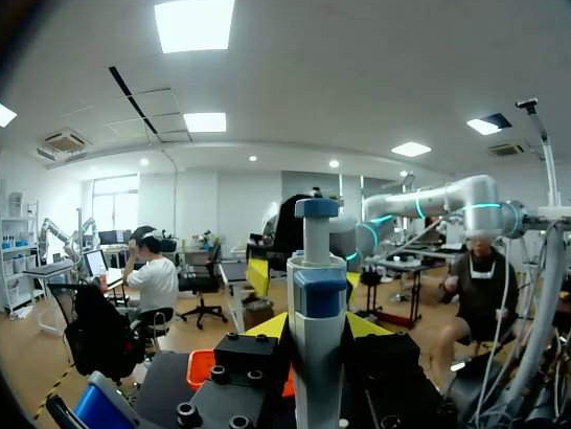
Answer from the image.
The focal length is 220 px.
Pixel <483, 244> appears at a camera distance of 0.9 meters.
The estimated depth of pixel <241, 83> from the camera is 2.1 meters.
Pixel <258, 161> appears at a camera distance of 4.8 meters.
